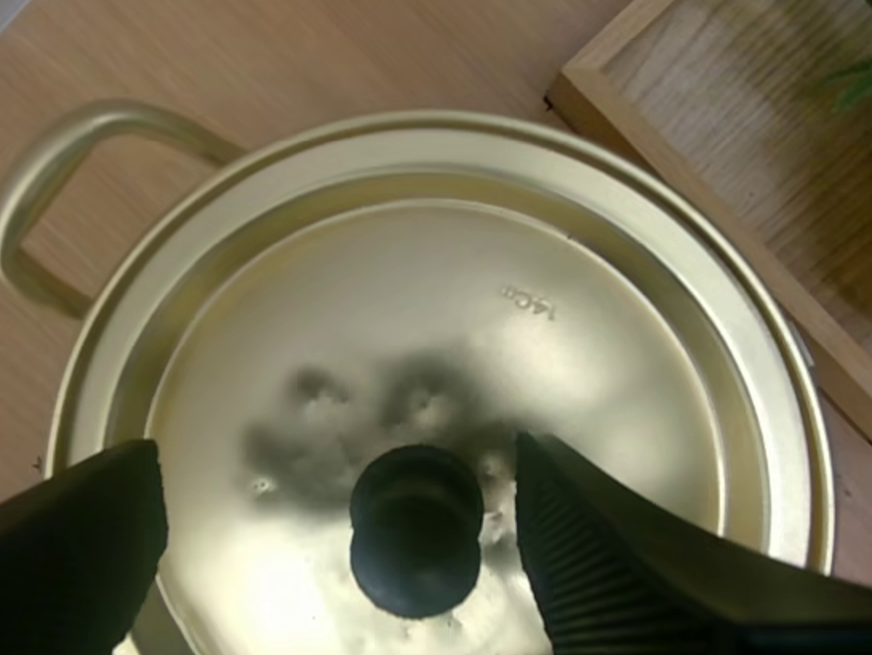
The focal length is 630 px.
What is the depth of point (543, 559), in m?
0.105
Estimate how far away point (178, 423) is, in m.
0.143
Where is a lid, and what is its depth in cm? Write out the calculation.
Pixel: (448, 281)
Opposite edges: (60, 408), (816, 408)
Span in the image = 816 − 60 = 756 px
Actual span ≈ 16.6 cm
Distance from the camera = focal length × actual span / span in the image = 630 × 16.6 / 756 = 13.8 cm
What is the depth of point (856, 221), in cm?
19.3
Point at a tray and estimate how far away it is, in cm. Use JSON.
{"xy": [696, 84], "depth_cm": 19.5}
